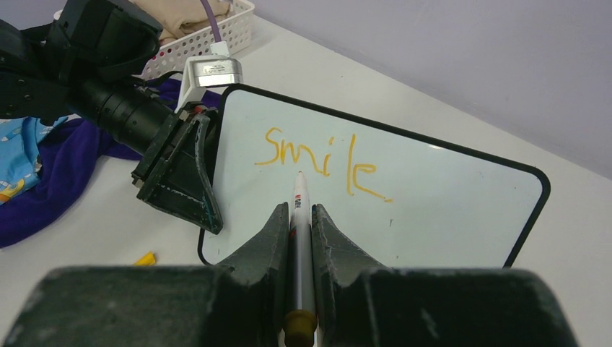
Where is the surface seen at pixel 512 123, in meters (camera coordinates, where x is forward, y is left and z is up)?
(0.577, -0.387, 0.096)

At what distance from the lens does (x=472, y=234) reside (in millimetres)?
267

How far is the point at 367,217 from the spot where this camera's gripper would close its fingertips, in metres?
0.15

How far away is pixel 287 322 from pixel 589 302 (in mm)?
494

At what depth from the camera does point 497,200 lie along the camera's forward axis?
10.15 inches

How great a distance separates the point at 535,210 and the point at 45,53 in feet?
1.42

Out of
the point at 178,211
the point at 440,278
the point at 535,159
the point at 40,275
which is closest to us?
the point at 440,278

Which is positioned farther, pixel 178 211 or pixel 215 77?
pixel 178 211

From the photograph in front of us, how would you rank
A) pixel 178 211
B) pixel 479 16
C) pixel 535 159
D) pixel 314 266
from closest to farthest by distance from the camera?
pixel 314 266
pixel 178 211
pixel 479 16
pixel 535 159

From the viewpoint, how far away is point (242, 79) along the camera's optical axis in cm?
28.5

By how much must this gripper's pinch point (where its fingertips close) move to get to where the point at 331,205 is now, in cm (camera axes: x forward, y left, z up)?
(14.6, -2.7, -1.3)

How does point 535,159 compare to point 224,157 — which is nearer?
point 224,157

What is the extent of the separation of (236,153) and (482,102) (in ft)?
1.65

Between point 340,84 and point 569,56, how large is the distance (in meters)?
0.36

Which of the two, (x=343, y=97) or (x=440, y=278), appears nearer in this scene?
(x=440, y=278)

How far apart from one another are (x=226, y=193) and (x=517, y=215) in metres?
0.27

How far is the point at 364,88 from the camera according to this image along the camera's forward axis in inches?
24.25

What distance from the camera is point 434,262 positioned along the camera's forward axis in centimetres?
27.9

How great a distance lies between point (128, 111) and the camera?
29.2 cm

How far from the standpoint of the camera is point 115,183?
0.44m

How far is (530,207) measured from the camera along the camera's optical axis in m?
0.25

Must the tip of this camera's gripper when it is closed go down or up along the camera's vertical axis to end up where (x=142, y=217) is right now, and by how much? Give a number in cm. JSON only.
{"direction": "down", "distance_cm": 3.9}

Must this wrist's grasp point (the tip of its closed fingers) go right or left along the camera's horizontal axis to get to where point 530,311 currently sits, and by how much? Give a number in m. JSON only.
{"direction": "right", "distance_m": 0.025}

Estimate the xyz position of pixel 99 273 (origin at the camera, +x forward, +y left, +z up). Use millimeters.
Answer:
(34, 23, -11)

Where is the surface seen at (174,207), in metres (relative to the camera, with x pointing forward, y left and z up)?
(0.299, 0.125, -0.032)

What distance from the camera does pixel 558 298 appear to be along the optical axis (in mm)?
390

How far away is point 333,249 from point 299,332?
0.02m
